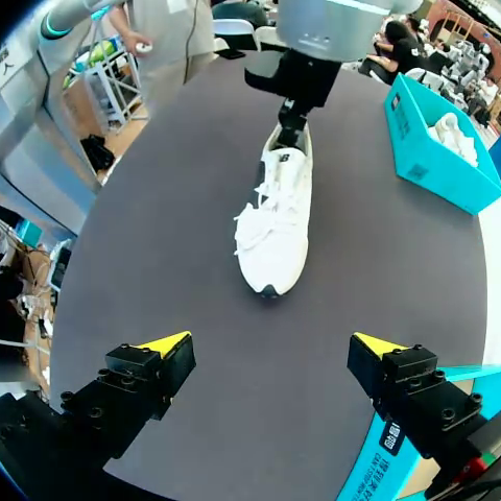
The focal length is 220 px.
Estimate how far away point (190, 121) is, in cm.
44.0
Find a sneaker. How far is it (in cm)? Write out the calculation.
Location: (273, 214)
Endpoints: (245, 206), (309, 210)
Apparent size = √((309 − 245)² + (210 − 206)²) = 64 px
Real size ≈ 9.0 cm
Depth = focal length × real size ÷ apparent size = 220 × 9.0 ÷ 64 = 30.9 cm
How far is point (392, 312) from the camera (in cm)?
33.3
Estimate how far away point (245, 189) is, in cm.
38.4
